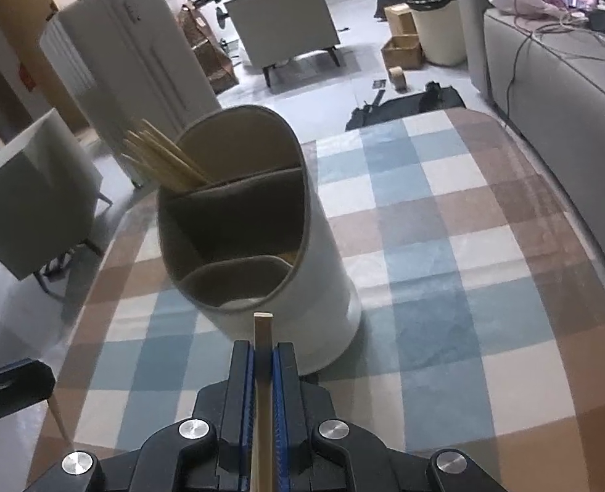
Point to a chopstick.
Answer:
(262, 414)

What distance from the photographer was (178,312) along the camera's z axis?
387 millimetres

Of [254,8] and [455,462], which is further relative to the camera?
[254,8]

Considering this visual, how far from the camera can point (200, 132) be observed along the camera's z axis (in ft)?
0.838

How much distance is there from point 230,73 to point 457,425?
204.5 cm

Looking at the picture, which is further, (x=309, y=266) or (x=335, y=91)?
(x=335, y=91)

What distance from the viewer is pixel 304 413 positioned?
86mm

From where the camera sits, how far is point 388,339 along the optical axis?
29.4 cm

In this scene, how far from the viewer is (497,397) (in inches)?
9.08

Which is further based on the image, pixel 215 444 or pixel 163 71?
pixel 163 71

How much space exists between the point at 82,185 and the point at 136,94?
1.505 ft

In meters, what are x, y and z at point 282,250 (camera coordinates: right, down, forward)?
(-0.014, 0.003, 0.258)

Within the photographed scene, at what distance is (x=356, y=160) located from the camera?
1.558ft

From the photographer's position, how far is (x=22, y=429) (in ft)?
2.452

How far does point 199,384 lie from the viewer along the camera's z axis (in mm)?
315

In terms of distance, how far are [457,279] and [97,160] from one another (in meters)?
2.160

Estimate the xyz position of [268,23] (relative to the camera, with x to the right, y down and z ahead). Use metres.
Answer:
(-0.130, -1.000, 1.498)

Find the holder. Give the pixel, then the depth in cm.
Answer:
(316,284), 23.5 cm

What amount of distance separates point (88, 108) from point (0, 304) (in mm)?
935
